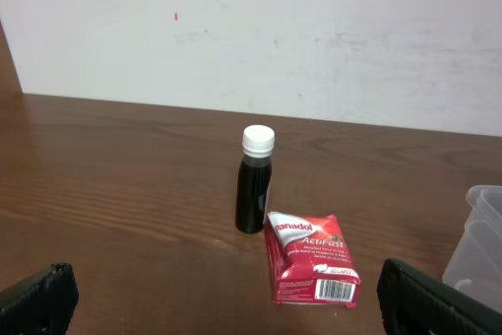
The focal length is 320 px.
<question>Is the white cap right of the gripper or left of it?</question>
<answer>Right</answer>
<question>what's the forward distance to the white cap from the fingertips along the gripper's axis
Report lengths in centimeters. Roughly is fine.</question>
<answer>20 cm</answer>
